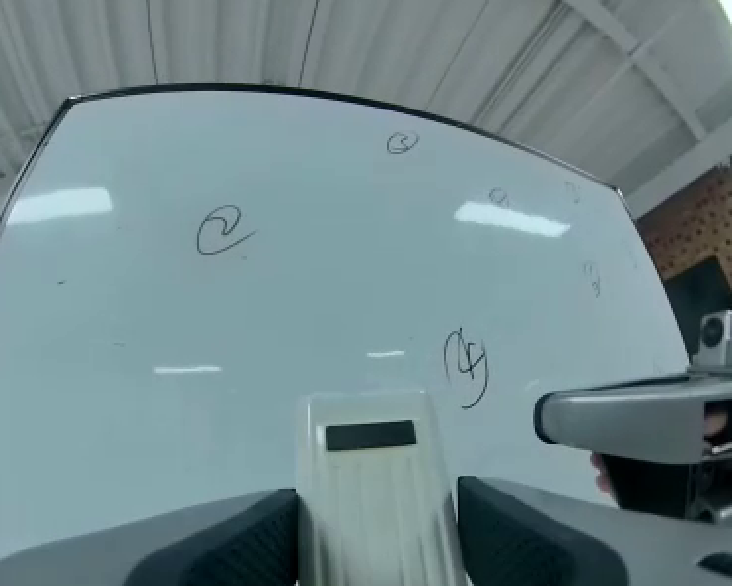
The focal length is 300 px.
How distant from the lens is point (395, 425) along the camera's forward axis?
0.088 meters

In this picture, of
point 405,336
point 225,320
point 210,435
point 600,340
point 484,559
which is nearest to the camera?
point 484,559

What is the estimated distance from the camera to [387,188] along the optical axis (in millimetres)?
367

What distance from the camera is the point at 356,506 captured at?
73 mm

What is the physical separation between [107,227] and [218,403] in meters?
0.207

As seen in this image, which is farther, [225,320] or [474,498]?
[225,320]

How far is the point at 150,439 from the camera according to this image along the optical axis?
175mm

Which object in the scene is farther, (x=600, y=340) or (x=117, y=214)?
(x=600, y=340)

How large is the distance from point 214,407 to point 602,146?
2.691 metres

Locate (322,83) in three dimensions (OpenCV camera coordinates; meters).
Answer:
(-0.216, -1.054, 1.380)

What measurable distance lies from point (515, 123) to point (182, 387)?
2.153 m

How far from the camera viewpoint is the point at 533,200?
0.466m

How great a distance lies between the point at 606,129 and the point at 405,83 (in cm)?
144.2

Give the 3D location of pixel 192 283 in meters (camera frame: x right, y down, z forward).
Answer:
(-0.151, -0.012, 0.242)

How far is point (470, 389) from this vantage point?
0.888 ft

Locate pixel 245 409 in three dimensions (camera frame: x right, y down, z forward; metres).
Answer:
(-0.093, 0.087, 0.207)

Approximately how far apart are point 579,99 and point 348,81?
136.8cm

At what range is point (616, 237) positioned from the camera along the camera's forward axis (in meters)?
0.532

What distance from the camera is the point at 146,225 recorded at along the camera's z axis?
0.254 metres

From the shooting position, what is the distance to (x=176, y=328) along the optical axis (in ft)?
0.722

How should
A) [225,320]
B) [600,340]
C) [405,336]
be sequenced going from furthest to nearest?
[600,340] > [405,336] > [225,320]

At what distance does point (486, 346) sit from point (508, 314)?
58 millimetres

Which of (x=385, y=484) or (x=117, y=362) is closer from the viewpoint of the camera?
(x=385, y=484)
